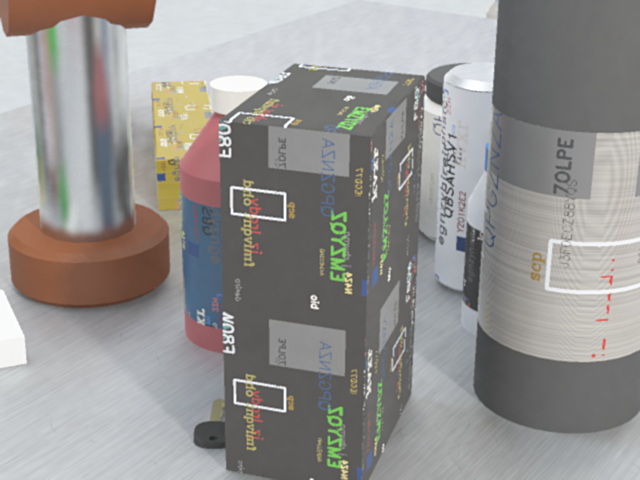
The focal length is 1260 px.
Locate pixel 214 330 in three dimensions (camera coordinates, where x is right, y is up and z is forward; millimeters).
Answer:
(-58, -50, 694)

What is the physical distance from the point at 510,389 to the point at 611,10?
195 mm

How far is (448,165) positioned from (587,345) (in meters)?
0.178

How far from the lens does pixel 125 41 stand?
733mm

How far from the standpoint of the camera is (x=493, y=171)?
1.991ft

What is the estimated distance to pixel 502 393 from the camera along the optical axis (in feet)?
2.076

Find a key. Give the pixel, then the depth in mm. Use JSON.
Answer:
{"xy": [211, 429], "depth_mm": 617}

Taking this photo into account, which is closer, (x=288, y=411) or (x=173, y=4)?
(x=288, y=411)

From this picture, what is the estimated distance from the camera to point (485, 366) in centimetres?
64.1

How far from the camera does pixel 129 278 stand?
2.454ft

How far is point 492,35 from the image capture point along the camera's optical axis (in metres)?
1.401

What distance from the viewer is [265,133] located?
1.705 ft

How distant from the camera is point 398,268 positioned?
0.587 meters

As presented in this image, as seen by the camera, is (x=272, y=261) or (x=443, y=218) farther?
(x=443, y=218)

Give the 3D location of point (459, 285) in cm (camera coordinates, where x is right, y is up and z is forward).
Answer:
(8.5, -2.8, 76.7)

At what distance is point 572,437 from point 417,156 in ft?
0.521

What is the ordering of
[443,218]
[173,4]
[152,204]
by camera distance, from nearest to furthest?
[443,218], [152,204], [173,4]

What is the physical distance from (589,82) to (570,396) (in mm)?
157
